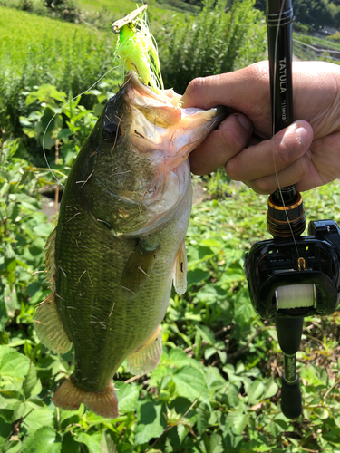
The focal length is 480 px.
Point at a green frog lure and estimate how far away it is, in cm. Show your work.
Location: (138, 49)
Edges: (127, 15), (155, 91)
Span in pixels = √((155 − 127)² + (91 − 15)²) = 81 px
Physical span ≈ 7.4 cm
Distance from the camera = focal length × physical span ÷ span in pixels = 480 × 7.4 ÷ 81 = 43.9 cm
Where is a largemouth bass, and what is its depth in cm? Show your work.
Location: (120, 241)
Edges: (76, 407), (155, 94)
Span in pixels = √((155 − 76)² + (407 − 94)²) = 323 px
Physical span ≈ 32.2 cm
Distance from the camera = focal length × physical span ÷ span in pixels = 480 × 32.2 ÷ 323 = 47.9 cm
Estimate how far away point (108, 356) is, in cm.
54.0
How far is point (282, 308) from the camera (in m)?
0.48
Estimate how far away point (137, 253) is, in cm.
47.6
